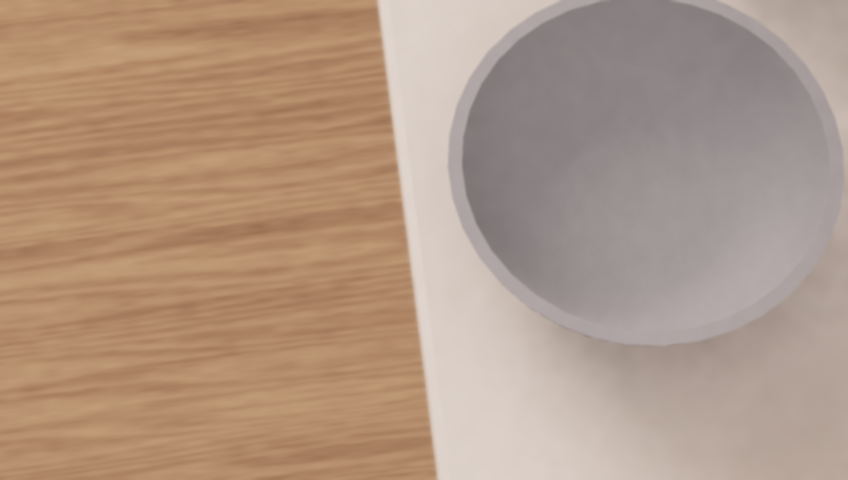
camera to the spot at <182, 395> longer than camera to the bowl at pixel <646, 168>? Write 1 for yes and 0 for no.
1
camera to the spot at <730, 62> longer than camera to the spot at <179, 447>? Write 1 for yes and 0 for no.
0
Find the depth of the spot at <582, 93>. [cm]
approximately 41.6 cm
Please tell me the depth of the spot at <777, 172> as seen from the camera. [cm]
approximately 40.4 cm
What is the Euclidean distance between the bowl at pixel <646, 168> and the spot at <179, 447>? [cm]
approximately 65.8 cm
